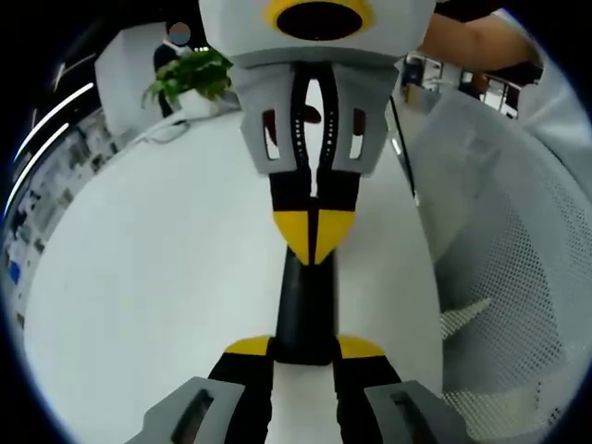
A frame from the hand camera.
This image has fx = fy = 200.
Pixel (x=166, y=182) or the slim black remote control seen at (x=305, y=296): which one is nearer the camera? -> the slim black remote control seen at (x=305, y=296)
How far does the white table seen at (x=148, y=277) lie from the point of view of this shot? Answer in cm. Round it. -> 16 cm
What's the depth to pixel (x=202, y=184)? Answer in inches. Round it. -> 10 in
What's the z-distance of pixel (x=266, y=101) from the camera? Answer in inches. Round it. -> 3 in
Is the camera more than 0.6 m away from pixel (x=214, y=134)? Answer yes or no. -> no
